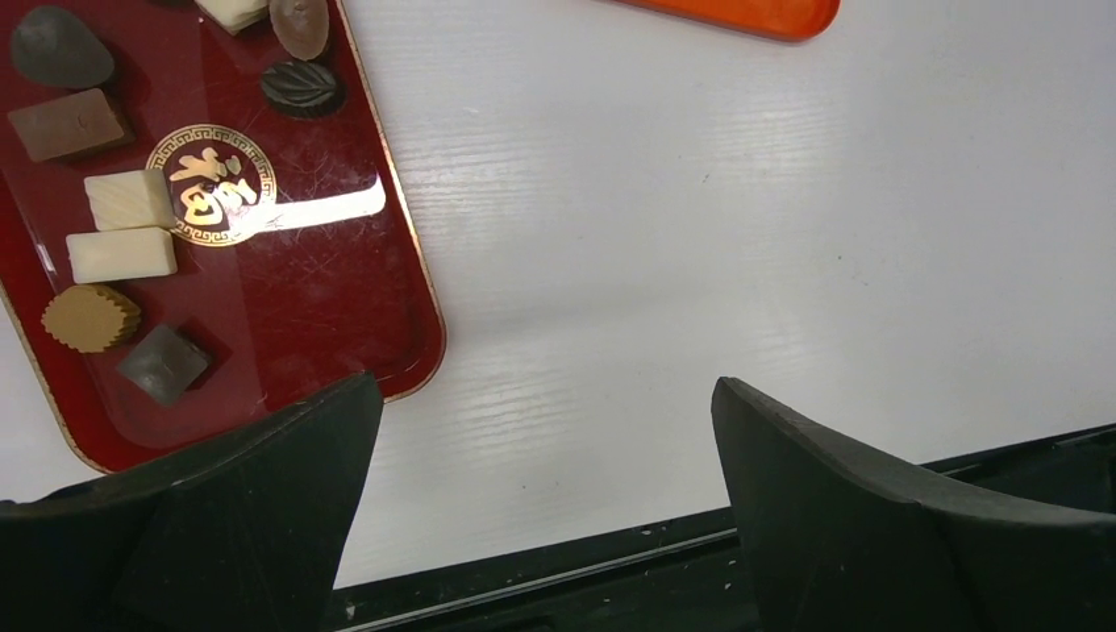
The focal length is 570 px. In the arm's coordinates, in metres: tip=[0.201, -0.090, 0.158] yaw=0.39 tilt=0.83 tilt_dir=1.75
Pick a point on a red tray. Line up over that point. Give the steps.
Red tray: at (304, 303)
Going straight down, the gripper lands at: (496, 329)
Error right in the image ≈ -0.093 m
Error up in the image ≈ 0.015 m
Image right, in the arm's axes = (cos(yaw), sin(yaw)) = (cos(0.39), sin(0.39)) = (0.925, 0.380)
Image up, in the arm's axes = (-sin(yaw), cos(yaw)) = (-0.380, 0.925)
Move = error right × image right + error up × image up = -0.093 × (0.925, 0.380) + 0.015 × (-0.380, 0.925) = (-0.092, -0.021) m
Goal = tip + move = (0.201, -0.090) + (-0.092, -0.021) = (0.109, -0.111) m
Length of the move = √((-0.092)² + (-0.021)²) = 0.094 m
Lined up before moving (within 0.02 m)? 0.094 ≥ 0.02, so no
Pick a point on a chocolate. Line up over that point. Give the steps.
Chocolate: at (71, 125)
Going straight down, the gripper lands at: (496, 329)
Error right in the image ≈ -0.177 m
Error up in the image ≈ 0.089 m
Image right, in the arm's axes = (cos(yaw), sin(yaw)) = (cos(0.39), sin(0.39)) = (0.925, 0.380)
Image up, in the arm's axes = (-sin(yaw), cos(yaw)) = (-0.380, 0.925)
Move = error right × image right + error up × image up = -0.177 × (0.925, 0.380) + 0.089 × (-0.380, 0.925) = (-0.198, 0.015) m
Goal = tip + move = (0.201, -0.090) + (-0.198, 0.015) = (0.003, -0.075) m
Length of the move = √((-0.198)² + 0.015²) = 0.199 m
Lined up before moving (within 0.02 m)? 0.199 ≥ 0.02, so no
